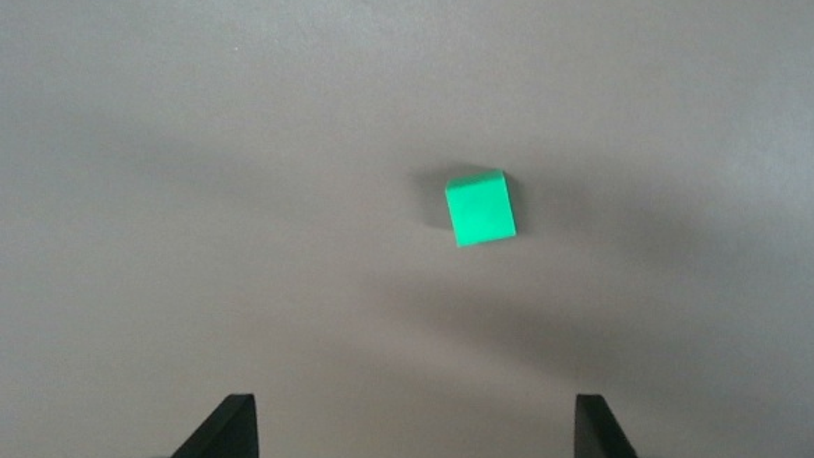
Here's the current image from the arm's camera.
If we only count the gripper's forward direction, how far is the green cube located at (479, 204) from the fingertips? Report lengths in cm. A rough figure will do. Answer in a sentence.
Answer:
In the pointing direction, the distance still to close between the jaws and the green cube located at (479, 204) is 14 cm.
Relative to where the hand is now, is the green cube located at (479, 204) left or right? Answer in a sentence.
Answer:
The side of the gripper that the green cube located at (479, 204) is on is the right.
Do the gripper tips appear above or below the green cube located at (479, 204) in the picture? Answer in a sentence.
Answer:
The gripper tips appear below the green cube located at (479, 204) in the picture.
